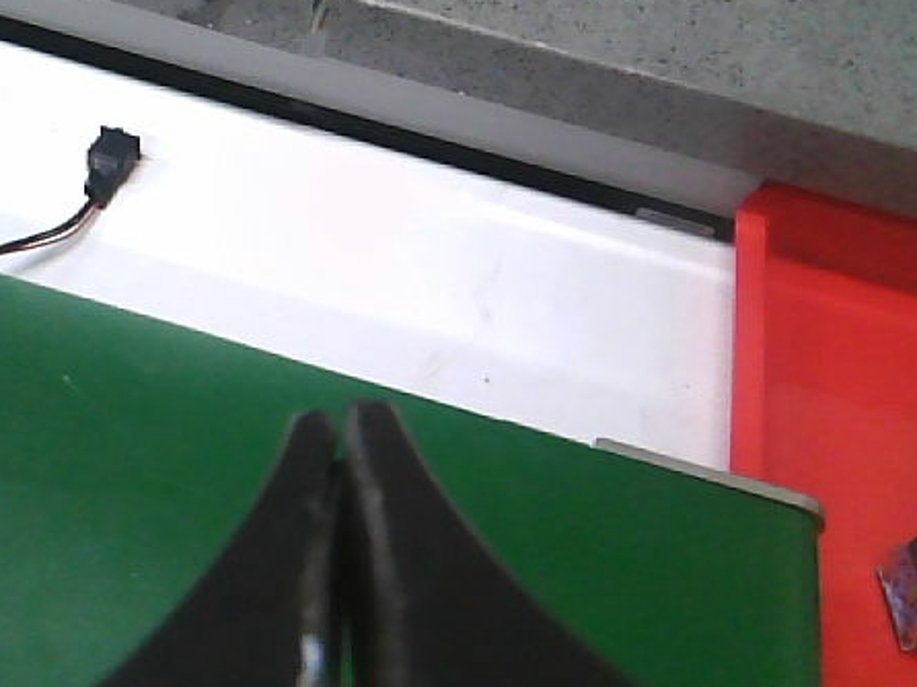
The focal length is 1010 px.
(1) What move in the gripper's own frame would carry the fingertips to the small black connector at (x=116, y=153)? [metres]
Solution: Using the gripper's own axes, the move from the fingertips to the small black connector at (x=116, y=153) is 0.111 m to the left, 0.074 m down and 0.369 m forward.
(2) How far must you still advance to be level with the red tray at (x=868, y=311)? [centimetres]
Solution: Measured along the approach axis, the fingertips are short of the red tray at (x=868, y=311) by 34.2 cm.
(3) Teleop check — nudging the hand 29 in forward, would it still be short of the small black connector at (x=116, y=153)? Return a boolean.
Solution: false
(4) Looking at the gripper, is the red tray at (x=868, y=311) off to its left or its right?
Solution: Relative to the gripper, the red tray at (x=868, y=311) is on the right.
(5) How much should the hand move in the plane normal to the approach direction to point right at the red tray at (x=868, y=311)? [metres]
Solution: The sideways and vertical offset from the gripper's axis to the red tray at (x=868, y=311) is 0.248 m to the right and 0.144 m down.
